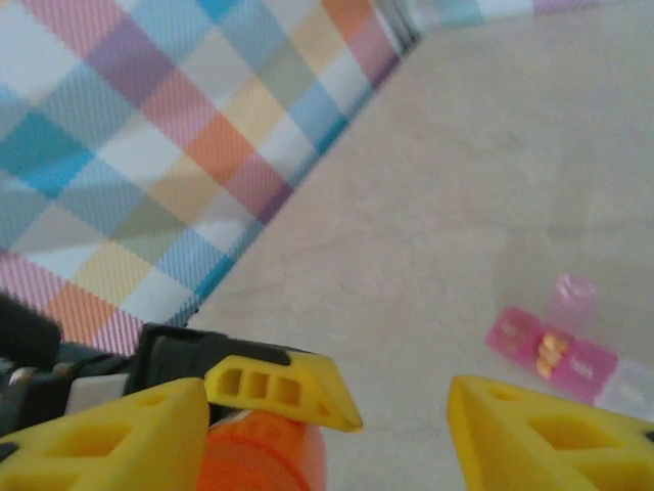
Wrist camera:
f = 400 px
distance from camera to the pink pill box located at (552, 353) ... 29.9 cm.
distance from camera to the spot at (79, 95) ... 53.4 cm.
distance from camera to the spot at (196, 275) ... 71.2 cm.
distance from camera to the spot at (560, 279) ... 34.6 cm.
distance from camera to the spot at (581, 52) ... 48.1 cm.
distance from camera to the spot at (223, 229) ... 71.3 cm.
